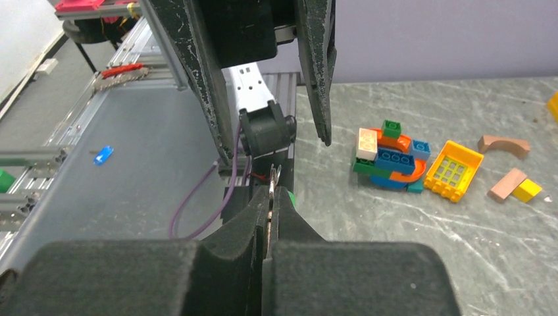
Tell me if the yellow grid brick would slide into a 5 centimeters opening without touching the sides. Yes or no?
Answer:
No.
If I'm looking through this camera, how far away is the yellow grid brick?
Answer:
52.4 centimeters.
